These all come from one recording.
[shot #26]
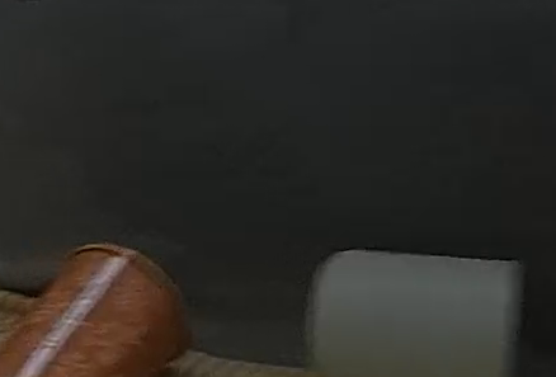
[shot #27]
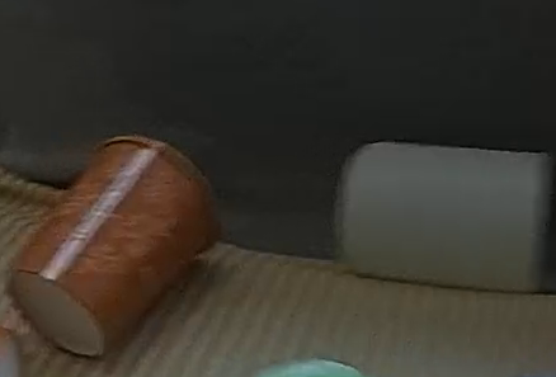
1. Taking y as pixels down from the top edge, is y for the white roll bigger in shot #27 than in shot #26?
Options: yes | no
no
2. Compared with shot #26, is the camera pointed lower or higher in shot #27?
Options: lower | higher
lower
